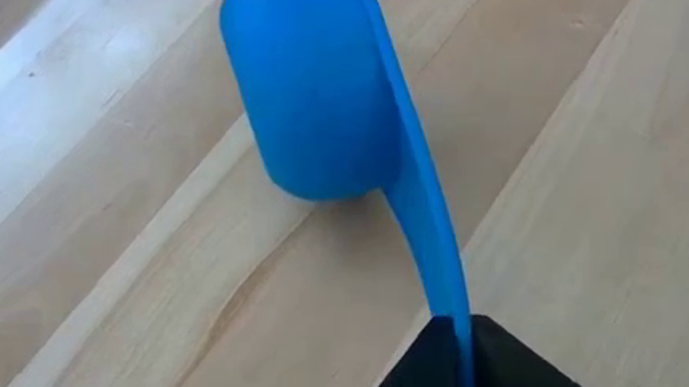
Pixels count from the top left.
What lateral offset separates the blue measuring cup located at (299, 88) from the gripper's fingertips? Left 4 cm
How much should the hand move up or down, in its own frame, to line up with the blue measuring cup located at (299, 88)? Up 5 cm
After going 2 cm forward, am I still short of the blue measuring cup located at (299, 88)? Yep
